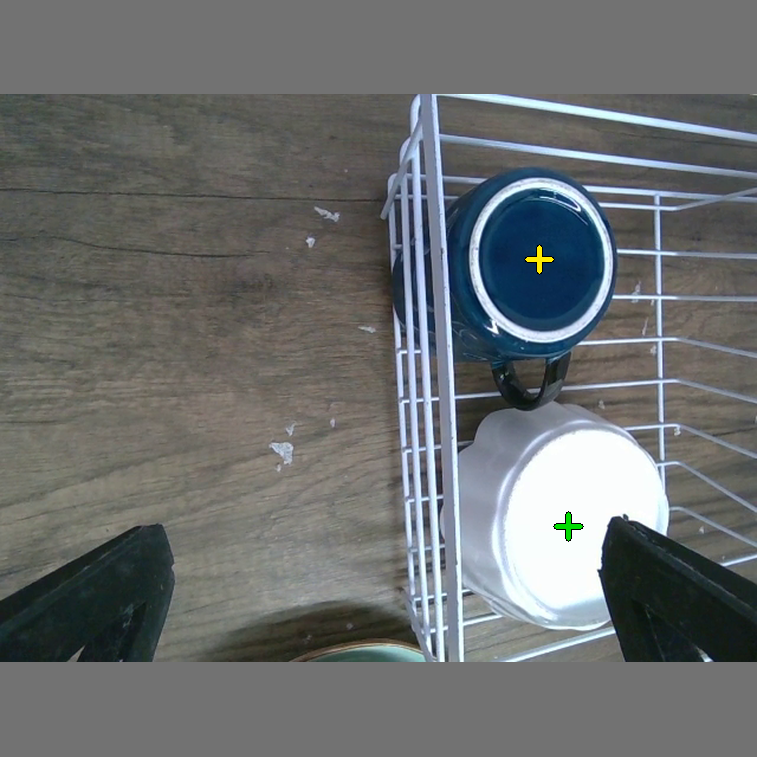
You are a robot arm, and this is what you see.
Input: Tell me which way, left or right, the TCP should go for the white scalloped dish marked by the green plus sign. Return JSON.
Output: {"answer": "right"}
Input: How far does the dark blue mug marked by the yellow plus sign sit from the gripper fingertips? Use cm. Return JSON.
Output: {"answer_cm": 15.3}
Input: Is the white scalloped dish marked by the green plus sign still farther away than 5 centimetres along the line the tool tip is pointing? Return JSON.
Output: {"answer": true}
